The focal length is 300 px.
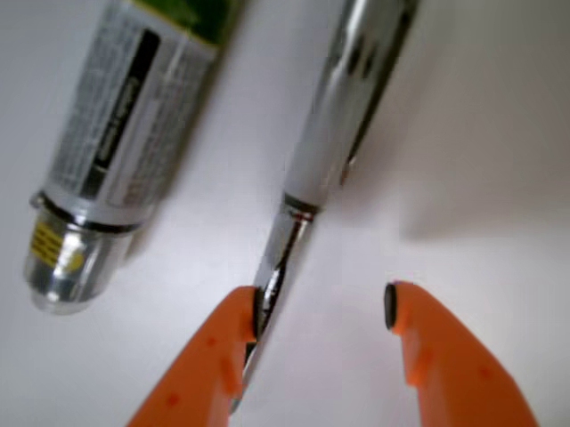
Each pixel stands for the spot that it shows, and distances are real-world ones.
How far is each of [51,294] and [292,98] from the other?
7.5cm

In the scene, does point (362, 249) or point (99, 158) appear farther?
point (362, 249)

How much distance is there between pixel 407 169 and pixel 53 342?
12.7 cm

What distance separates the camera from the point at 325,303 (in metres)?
0.09

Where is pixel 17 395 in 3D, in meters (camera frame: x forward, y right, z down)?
(0.115, -0.109, 0.069)

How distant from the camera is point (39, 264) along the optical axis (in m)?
0.07

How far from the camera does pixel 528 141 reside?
0.225 feet

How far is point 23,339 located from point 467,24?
0.525ft

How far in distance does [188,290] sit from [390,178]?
0.217 ft

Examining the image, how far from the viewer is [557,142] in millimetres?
68

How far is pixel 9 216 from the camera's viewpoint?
0.276 ft

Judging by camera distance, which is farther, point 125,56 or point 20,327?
point 20,327

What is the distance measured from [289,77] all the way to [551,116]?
0.06 m

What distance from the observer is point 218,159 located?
0.08 m

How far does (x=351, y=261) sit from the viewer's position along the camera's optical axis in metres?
0.08

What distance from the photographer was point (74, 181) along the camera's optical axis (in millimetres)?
64

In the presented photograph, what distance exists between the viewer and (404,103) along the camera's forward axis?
0.07 metres

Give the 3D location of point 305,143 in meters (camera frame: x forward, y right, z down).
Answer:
(0.066, 0.002, -0.016)

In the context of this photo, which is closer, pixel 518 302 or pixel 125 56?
pixel 125 56

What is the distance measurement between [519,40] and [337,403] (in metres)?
0.11

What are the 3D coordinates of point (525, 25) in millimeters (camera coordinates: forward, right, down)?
(62, 48, -40)
